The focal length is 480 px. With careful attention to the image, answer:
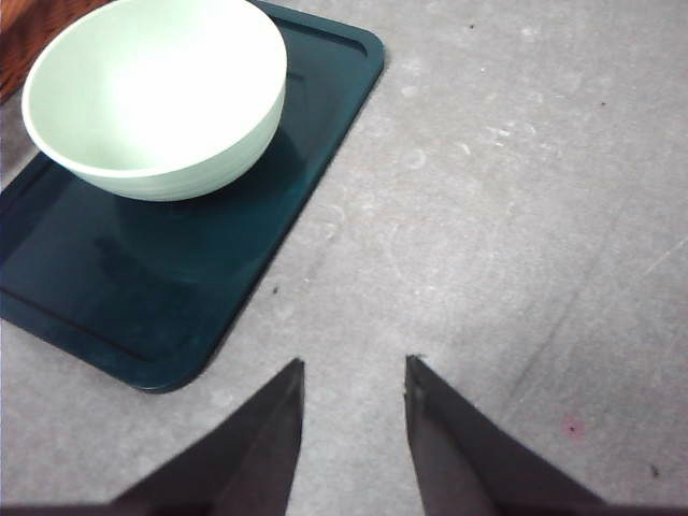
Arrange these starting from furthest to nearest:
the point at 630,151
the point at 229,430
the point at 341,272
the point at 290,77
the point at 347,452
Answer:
the point at 290,77 > the point at 630,151 > the point at 341,272 > the point at 347,452 > the point at 229,430

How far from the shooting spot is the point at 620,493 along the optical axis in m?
0.211

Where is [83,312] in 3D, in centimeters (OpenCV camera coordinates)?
(-13.8, 2.8, 25.0)

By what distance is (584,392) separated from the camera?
9.10 inches

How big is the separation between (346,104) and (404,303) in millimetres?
137

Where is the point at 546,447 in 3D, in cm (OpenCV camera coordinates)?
(8.7, 8.6, 22.0)

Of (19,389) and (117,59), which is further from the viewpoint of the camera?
(117,59)

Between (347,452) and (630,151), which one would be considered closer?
(347,452)

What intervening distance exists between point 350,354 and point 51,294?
160 millimetres

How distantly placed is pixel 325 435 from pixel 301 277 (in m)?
0.082

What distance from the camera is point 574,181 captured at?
28.6 cm

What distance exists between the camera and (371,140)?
305 millimetres

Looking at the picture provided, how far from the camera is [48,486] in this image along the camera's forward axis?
0.216m

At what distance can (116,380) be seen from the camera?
238 mm

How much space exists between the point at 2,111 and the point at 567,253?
35.6 centimetres

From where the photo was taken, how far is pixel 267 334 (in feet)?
0.812

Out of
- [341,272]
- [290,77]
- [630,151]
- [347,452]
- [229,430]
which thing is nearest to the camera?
[229,430]

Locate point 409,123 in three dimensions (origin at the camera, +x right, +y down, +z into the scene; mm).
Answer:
(36, -85, 311)

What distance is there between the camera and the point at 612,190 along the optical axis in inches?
11.14

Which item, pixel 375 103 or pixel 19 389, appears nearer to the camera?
pixel 19 389

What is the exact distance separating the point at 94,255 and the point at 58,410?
81mm

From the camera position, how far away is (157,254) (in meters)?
0.266
